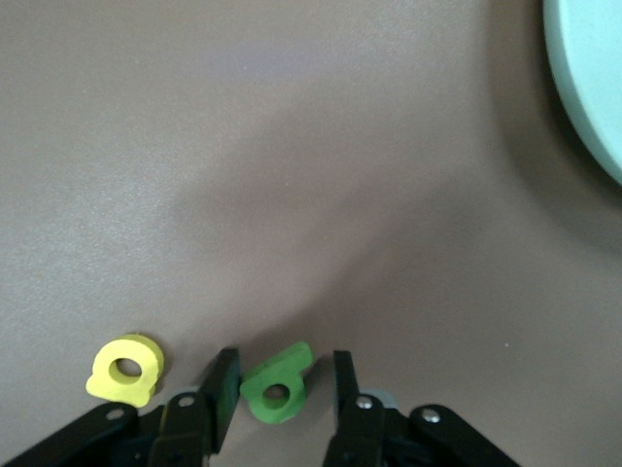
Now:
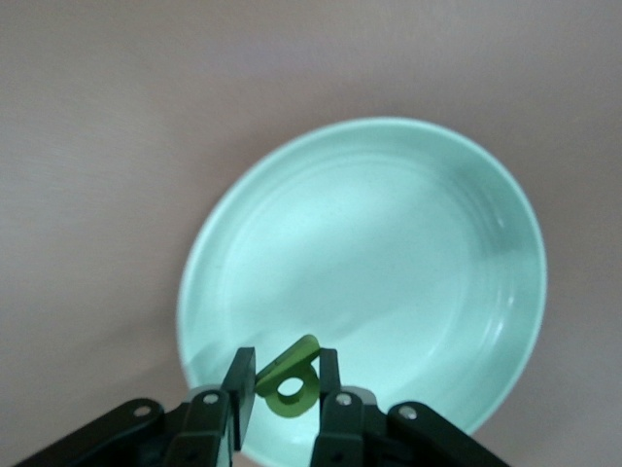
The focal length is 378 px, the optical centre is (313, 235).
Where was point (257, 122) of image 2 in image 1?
out of view
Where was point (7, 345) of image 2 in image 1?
[328, 126]
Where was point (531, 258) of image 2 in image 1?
out of view
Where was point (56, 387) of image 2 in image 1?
[384, 176]
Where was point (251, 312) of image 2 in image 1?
[595, 36]
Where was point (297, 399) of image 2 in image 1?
moved
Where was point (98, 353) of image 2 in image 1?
[424, 126]
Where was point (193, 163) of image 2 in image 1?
out of view
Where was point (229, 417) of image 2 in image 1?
on the gripper
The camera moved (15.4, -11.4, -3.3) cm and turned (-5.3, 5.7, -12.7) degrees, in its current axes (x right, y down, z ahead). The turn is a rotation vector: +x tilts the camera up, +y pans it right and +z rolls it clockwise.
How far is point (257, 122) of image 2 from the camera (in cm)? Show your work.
Match in image 1: out of view, so can't triangulate
Depth ≈ 18.7 cm
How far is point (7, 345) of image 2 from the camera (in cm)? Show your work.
Match in image 1: (328, 126)
Lens distortion: small
With the camera's turn undone = (328, 126) rotated by (5.3, -5.7, 12.7) degrees = (319, 90)
Shift in x = 319 - 7 = 312 px
Pixels from centre = 319 - 313 = 6 px
Depth = (focal length · move right - pixels from centre · move ahead) / shift = (378 · 15.4 - 6 · (-3.3)) / 312 = (5821.2 - (-19.8)) / 312 = 5841 / 312 = 18.7 cm
